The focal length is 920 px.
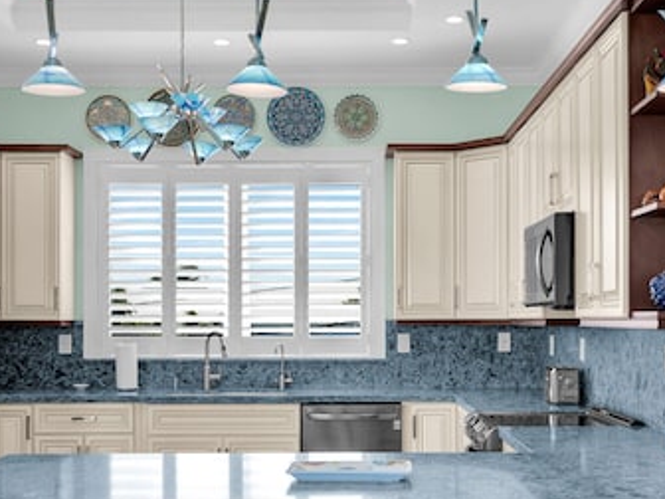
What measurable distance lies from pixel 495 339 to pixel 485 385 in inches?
11.4

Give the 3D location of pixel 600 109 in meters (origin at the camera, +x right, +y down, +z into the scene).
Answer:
(0.93, -0.48, 3.19)

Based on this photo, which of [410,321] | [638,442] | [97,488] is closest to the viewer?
[97,488]

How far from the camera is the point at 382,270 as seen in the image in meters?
5.74

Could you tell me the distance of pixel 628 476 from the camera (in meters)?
2.46

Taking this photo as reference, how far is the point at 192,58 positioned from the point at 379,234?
5.00 feet

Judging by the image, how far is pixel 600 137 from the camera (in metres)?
3.21

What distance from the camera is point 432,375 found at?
18.6ft

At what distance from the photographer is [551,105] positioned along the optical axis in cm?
398

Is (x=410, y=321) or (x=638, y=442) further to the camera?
(x=410, y=321)

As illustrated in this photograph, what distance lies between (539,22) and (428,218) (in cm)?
124

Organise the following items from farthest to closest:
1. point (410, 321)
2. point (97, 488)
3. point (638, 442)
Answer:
point (410, 321), point (638, 442), point (97, 488)

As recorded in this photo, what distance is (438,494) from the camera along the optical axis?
220cm

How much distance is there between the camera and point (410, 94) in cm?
574

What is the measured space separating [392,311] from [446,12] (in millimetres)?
1925

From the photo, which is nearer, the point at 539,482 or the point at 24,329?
the point at 539,482

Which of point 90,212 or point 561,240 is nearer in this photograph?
point 561,240

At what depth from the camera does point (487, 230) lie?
526 cm

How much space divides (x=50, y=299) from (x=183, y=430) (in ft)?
3.79

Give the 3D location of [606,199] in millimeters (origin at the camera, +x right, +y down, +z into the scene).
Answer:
(942, -173, 3157)

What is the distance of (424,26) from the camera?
4.79m

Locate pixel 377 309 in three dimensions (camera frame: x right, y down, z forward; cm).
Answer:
(28, 38, 574)

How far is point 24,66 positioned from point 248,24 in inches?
61.0
